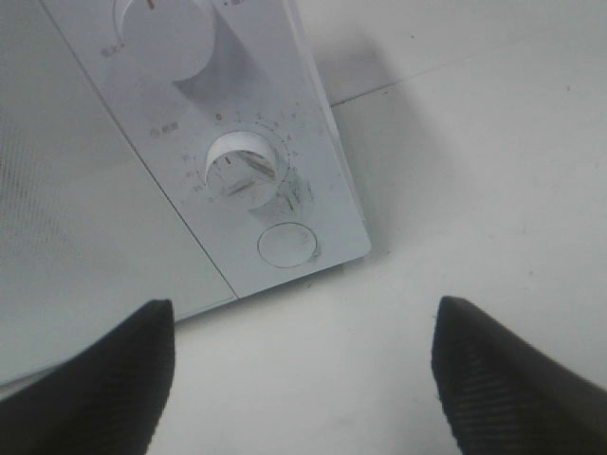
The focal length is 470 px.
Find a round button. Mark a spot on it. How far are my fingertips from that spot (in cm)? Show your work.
Where the fingertips would meet: pixel (304, 332), depth ≈ 12.0 cm
Round button: pixel (287, 245), depth ≈ 28.4 cm
Ahead = object depth - fingertip depth = 28.4 - 12.0 = 16.4 cm
Right of the fingertips ≈ -0.9 cm
Down from the fingertips ≈ -0.9 cm
Distance = √(ahead² + right² + down²) = √(16.4² + (-0.9)² + (-0.9)²) = 16.4 cm
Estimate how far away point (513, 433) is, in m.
0.082
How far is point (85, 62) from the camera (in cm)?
21.0
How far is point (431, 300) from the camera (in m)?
0.274
